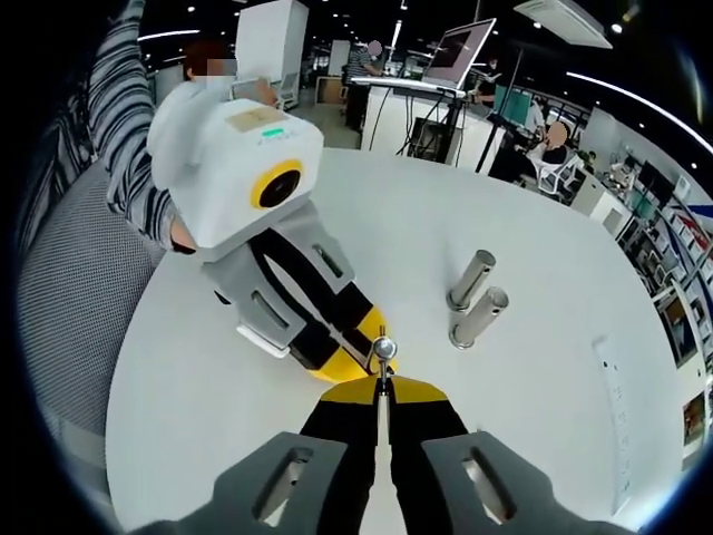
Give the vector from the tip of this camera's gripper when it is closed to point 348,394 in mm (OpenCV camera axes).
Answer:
(-14, -10, -33)

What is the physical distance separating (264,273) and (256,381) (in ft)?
0.291

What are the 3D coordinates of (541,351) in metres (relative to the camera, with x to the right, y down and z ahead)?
(0.184, 0.085, 0.195)

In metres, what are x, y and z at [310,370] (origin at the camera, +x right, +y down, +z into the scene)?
(-0.034, 0.055, 0.122)

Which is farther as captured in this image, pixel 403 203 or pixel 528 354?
pixel 403 203

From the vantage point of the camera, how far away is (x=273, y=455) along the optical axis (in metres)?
0.045

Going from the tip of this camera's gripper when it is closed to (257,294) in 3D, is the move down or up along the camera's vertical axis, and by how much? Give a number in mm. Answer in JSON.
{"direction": "up", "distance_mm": 50}

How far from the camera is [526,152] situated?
5.522ft

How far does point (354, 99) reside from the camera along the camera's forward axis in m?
2.833

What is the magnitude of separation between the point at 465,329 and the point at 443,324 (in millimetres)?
28

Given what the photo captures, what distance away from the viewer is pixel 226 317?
0.177 meters

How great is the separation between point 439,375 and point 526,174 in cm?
234.7

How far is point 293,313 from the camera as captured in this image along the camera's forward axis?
12.2 cm

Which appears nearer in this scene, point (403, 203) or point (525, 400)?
point (525, 400)

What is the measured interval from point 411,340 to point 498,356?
0.290 ft

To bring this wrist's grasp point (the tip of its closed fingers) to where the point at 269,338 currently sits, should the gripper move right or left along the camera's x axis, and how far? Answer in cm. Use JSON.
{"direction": "left", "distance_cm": 5.7}

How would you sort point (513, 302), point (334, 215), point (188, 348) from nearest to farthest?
point (188, 348)
point (513, 302)
point (334, 215)

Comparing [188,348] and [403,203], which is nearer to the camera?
[188,348]

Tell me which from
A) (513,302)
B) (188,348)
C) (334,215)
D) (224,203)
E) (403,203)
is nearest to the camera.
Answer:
(224,203)

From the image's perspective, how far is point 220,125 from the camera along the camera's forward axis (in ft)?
0.204

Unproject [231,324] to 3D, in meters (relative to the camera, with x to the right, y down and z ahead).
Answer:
(-0.119, 0.044, 0.173)

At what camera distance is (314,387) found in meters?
0.154

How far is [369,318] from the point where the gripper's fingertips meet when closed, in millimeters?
40

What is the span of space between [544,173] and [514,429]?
7.938 feet

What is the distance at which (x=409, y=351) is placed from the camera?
0.184 m

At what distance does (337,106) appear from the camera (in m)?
3.990

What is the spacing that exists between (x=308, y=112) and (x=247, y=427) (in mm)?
4794
